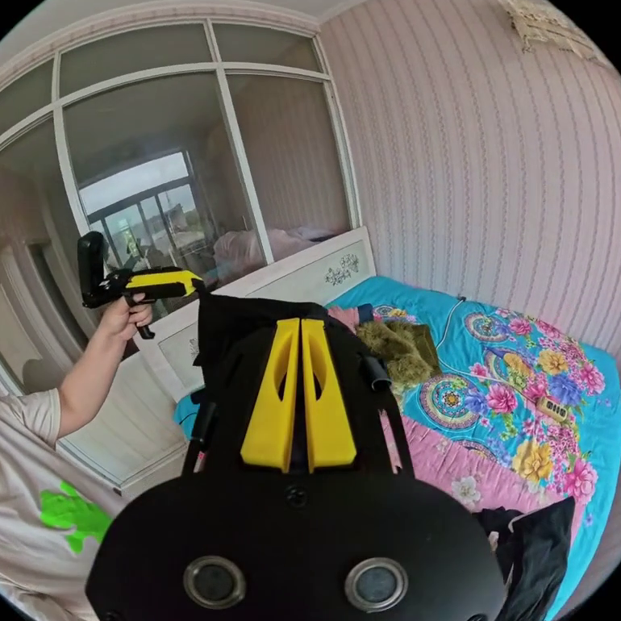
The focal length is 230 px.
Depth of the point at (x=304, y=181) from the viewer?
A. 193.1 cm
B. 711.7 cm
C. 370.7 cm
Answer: A
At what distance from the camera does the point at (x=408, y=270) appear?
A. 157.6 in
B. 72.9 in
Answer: B
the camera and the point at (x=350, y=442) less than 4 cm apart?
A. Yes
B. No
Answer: B
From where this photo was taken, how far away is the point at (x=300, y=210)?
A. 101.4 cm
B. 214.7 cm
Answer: B
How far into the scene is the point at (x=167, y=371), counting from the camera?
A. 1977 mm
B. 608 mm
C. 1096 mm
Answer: C
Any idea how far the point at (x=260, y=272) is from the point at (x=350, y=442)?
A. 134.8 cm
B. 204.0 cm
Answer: A
